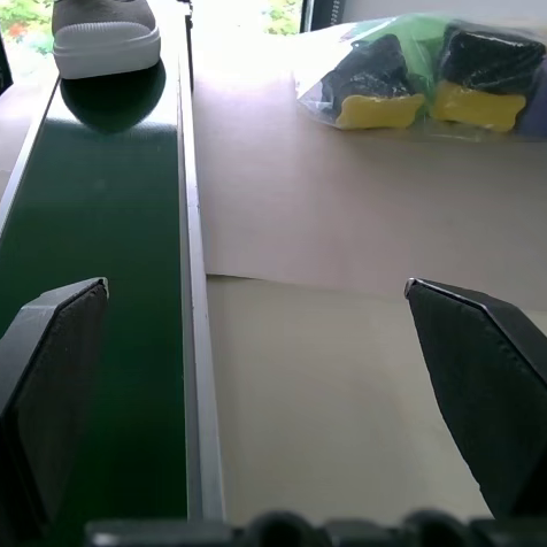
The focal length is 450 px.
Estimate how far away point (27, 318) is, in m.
0.075
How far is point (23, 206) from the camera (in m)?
0.200
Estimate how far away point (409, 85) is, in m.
0.363
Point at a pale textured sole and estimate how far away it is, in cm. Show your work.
Position in the image: (100, 47)
Edge pixels: (54, 54), (159, 41)
Apparent size = sqrt((159 - 54)**2 + (54 - 41)**2) = 106 px
True size ~ 6.6 cm
Distance = focal length * true size / apparent size = 450 * 6.6 / 106 = 28.0 cm
